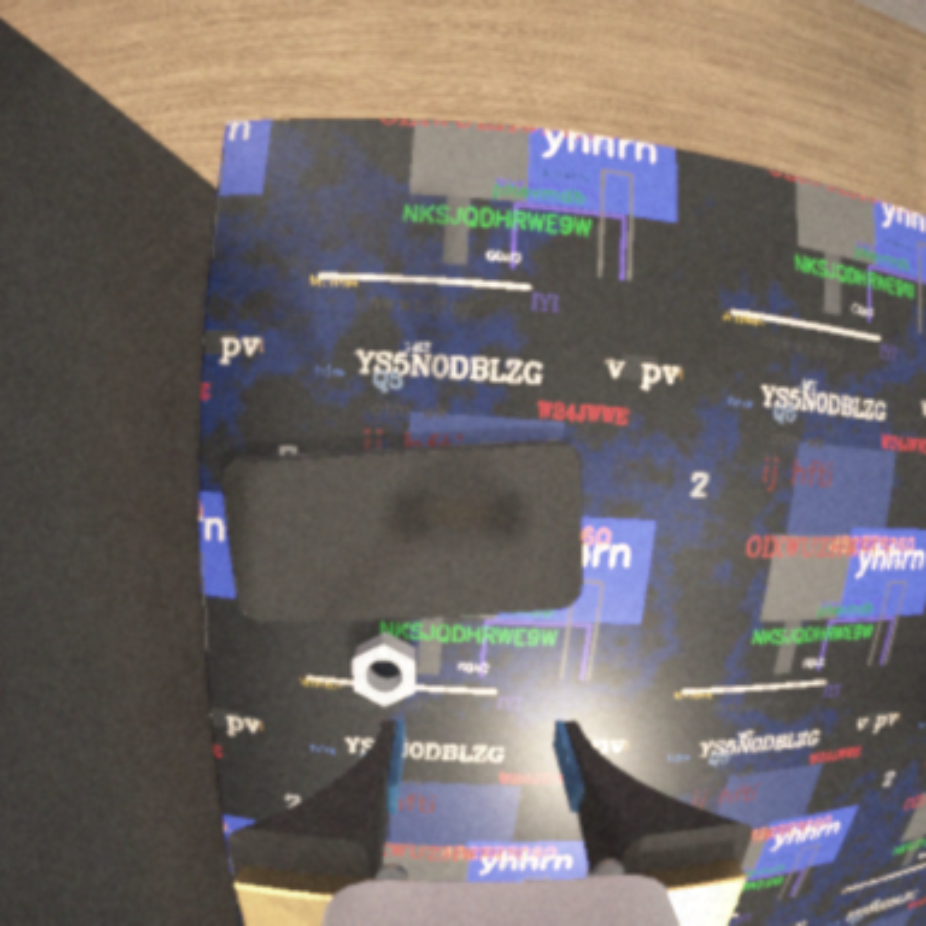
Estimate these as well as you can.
For the arm to point straight at the phone at (406, 531), its up/down shift in the gripper's own frame is 2.9 cm up.
For the arm to point straight at the spot at (620, 553), its up/down shift in the gripper's own frame is 1.7 cm up.
For the arm to point straight at the spot at (514, 133), its up/down shift in the gripper's own frame is 19.5 cm up.
